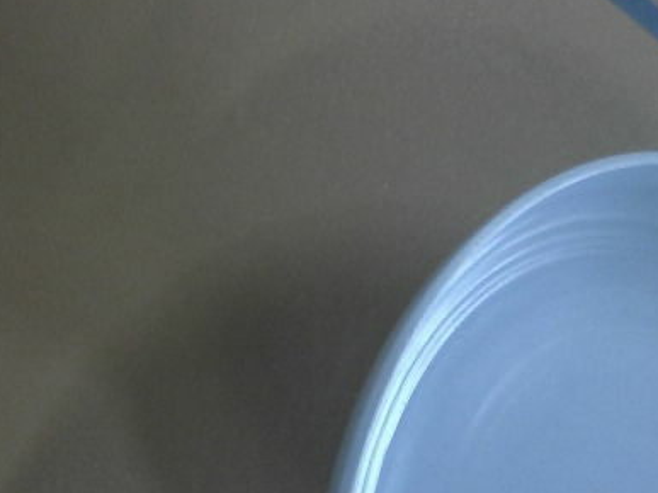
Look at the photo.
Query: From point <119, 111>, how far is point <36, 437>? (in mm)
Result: About 85 mm.
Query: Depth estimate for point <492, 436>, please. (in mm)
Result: About 207 mm.
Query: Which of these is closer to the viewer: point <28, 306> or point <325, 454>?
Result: Point <28, 306>.
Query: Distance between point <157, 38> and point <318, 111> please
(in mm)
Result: About 49 mm.
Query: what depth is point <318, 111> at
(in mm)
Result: About 222 mm.
